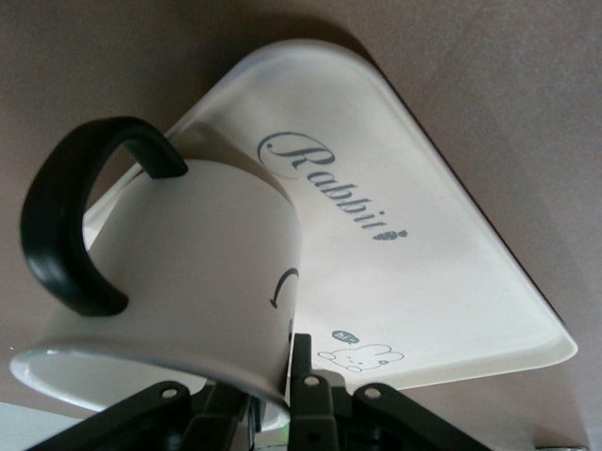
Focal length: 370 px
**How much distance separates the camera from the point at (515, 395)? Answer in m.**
I'd say 0.372 meters.

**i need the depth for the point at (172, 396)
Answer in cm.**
It's roughly 10.9 centimeters from the lens.

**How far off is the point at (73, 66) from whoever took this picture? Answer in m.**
I'd say 0.128 meters.

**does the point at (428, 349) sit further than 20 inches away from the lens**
Nope.

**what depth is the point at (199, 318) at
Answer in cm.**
The camera is 10.8 centimeters from the point at (199, 318).

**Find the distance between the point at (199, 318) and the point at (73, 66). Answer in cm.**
Around 10.1 centimeters, point to point.

